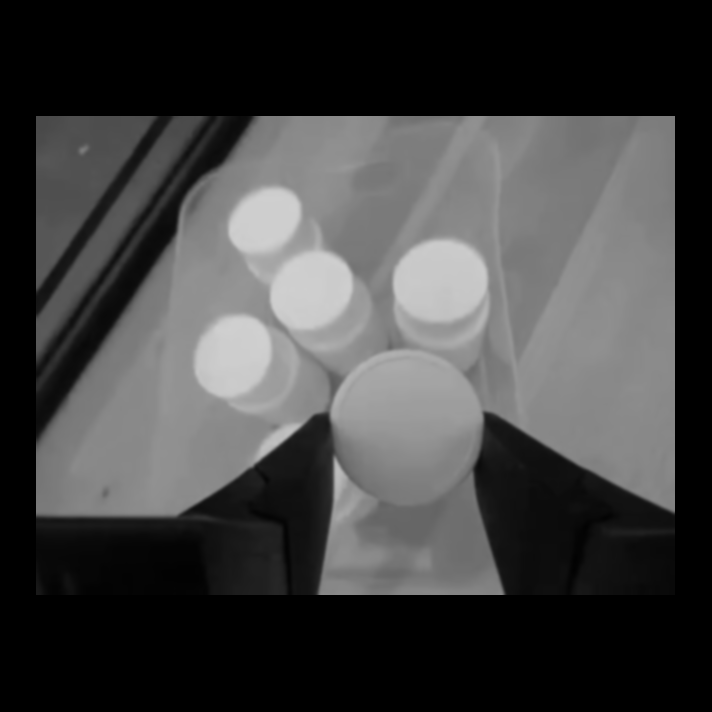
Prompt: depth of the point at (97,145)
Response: 65.1 in

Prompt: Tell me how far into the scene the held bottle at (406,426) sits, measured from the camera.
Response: 3.9 in

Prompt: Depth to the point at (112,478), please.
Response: 9.9 in

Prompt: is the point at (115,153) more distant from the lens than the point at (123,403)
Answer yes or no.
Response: yes

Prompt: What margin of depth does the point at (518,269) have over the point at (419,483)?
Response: 5.4 in

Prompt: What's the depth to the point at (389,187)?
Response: 10.7 in

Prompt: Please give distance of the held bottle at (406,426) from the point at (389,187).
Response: 8.3 in

